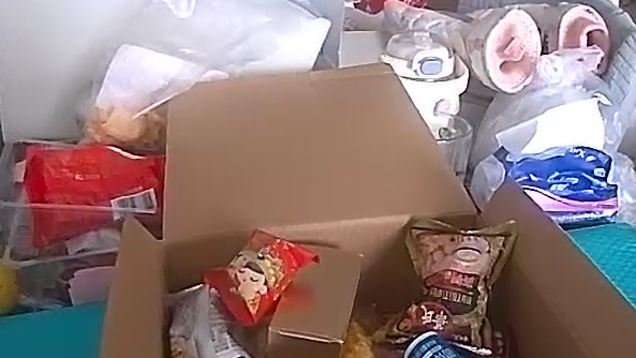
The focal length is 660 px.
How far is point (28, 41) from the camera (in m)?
0.574
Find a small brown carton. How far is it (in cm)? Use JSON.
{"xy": [319, 326], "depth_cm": 37.6}
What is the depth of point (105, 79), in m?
0.599
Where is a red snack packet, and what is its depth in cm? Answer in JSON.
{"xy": [260, 272], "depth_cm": 38.4}
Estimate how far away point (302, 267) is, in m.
0.424
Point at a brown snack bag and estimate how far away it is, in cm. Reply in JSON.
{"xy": [459, 267], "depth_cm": 42.1}
